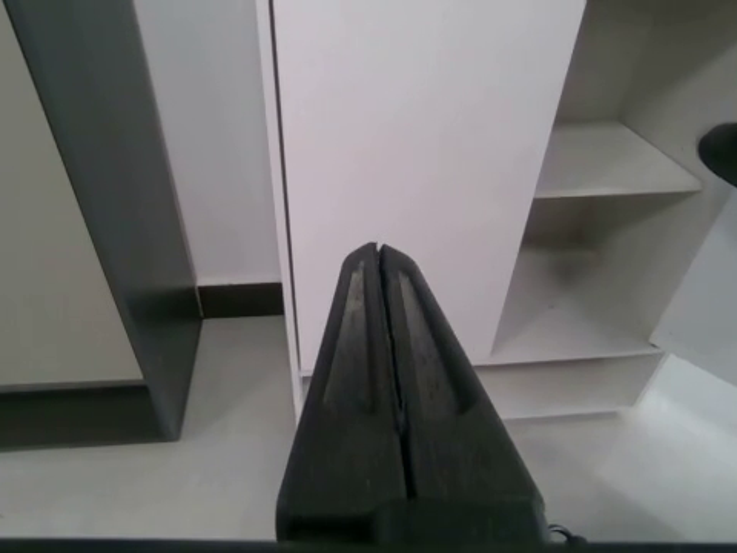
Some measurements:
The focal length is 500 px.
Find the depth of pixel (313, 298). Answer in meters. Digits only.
0.551
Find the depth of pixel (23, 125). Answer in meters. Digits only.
0.399
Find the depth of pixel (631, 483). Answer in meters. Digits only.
0.671
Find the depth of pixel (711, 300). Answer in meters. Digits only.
0.590
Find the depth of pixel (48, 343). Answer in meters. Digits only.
0.538
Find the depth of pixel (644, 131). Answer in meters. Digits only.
0.686
